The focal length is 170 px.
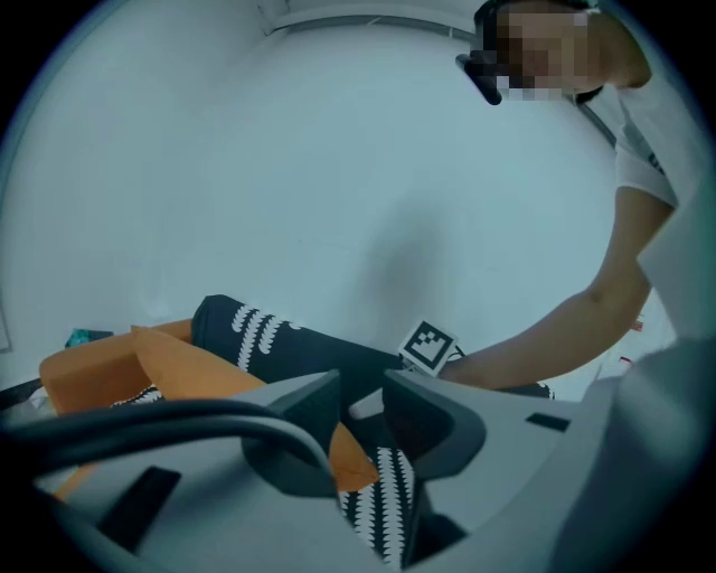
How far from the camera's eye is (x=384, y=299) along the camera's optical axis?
510 millimetres

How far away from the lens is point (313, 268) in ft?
1.745

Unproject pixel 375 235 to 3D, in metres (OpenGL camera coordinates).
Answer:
(0.053, 0.156, -0.504)

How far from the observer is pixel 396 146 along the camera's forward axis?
0.480 m

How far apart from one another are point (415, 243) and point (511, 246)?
0.345m

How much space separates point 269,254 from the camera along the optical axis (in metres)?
0.550

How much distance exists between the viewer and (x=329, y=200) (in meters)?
0.516

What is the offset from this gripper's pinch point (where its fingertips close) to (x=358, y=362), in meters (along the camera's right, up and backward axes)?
(-0.006, -0.175, -0.373)

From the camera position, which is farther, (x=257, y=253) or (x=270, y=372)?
(x=257, y=253)

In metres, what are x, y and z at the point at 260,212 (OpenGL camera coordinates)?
(-0.362, 0.275, -0.546)

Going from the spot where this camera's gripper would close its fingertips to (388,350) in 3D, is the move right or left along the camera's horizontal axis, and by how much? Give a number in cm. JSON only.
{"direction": "right", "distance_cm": 9.0}

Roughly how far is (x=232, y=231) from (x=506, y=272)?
101.0 cm

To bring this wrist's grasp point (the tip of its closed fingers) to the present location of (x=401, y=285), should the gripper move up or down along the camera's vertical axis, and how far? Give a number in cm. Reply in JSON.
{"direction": "up", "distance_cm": 5.4}

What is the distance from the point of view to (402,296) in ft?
1.649

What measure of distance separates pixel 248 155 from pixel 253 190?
20.0 cm

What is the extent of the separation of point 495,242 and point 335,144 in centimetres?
64.7

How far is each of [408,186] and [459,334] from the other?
0.501 m

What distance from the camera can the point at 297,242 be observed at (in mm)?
535

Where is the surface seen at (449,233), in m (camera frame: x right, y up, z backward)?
(0.283, 0.165, -0.475)

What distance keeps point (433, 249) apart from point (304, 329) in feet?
1.574

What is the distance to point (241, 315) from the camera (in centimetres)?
51.6

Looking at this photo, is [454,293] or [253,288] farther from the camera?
[253,288]

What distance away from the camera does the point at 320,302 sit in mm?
534

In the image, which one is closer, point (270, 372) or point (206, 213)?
point (270, 372)

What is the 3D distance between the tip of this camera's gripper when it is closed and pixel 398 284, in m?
0.413
